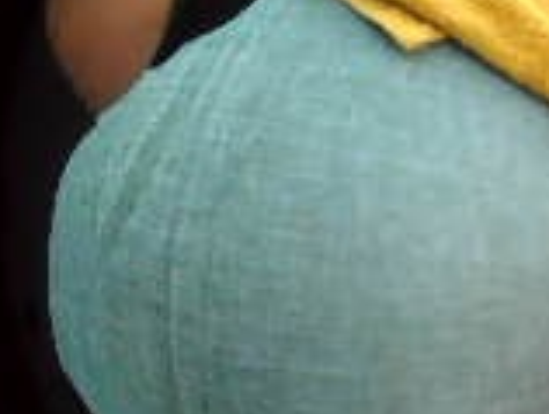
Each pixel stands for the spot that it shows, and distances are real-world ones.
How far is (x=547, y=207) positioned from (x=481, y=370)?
0.084 m

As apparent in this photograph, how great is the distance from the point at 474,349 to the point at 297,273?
0.076m

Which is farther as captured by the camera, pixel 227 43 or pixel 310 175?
pixel 227 43

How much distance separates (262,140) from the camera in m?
0.124

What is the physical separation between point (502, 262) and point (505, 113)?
77 mm

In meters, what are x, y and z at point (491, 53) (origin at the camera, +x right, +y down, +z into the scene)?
(0.098, -0.079, 0.098)

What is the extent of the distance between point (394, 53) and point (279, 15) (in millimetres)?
70

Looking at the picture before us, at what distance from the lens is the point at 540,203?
8.8 cm

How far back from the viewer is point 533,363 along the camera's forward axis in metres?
0.075

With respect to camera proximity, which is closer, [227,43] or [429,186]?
[429,186]

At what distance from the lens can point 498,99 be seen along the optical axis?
0.338 feet

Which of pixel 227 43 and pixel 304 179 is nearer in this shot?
pixel 304 179

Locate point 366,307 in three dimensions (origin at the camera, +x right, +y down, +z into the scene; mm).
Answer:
(31, 38, 100)

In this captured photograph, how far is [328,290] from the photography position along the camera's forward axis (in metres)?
0.105

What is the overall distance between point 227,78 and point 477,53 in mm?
134

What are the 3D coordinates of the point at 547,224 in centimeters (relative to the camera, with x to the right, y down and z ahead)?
(11.8, 1.1, 8.5)

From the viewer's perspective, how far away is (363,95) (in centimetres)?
11.9

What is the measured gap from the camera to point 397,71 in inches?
4.66

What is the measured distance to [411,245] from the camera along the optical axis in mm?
100

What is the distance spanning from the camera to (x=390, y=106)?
0.377 feet

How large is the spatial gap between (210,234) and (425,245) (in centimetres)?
8.7
